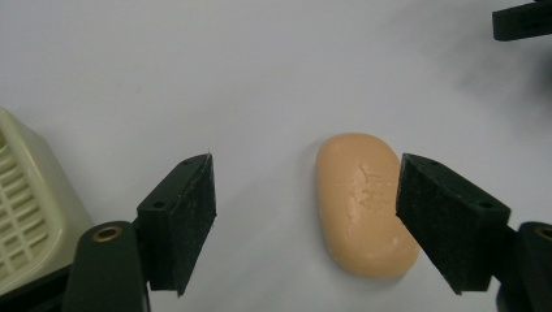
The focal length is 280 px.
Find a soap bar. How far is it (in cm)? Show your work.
Location: (361, 200)
Edges: (346, 134), (379, 278)
Size in pixels = sqrt((379 - 346)^2 + (278 - 134)^2) = 148 px
Physical size: about 8.7 cm
Depth = focal length * physical size / size in pixels = 280 * 8.7 / 148 = 16.5 cm
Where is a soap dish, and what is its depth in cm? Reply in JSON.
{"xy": [26, 215], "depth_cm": 15.0}
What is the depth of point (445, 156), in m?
0.205
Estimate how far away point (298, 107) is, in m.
0.222
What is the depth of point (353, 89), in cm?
23.5
